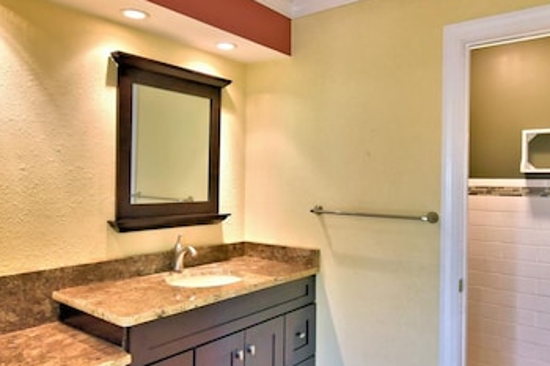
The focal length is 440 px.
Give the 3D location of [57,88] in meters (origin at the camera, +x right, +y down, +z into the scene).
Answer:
(-0.93, -0.40, 1.86)

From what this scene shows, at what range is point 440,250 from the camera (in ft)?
6.73

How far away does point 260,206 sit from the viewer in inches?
106

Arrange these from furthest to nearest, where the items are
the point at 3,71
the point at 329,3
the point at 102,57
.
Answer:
the point at 329,3
the point at 102,57
the point at 3,71

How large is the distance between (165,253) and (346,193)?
1.01 metres

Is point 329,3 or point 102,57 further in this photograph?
point 329,3

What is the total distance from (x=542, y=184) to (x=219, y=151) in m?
2.11

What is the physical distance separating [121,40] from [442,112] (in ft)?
5.10

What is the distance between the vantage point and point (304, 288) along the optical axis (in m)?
2.41

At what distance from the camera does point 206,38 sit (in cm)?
225

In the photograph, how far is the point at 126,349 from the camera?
159 centimetres

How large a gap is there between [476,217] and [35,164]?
2771 millimetres

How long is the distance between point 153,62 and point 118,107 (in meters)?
0.29

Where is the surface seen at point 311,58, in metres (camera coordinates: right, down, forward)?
(0.21, -0.71, 2.49)

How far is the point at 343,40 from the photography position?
7.78ft

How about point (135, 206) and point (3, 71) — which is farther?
point (135, 206)

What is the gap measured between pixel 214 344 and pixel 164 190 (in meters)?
0.83

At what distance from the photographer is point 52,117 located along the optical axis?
6.05 ft

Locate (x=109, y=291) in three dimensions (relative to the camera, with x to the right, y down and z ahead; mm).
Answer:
(-719, 470, 1885)

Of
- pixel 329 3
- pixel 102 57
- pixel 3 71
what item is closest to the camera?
pixel 3 71

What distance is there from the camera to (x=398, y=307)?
7.19ft

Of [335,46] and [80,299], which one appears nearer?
[80,299]

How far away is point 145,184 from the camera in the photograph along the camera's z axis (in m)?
2.21
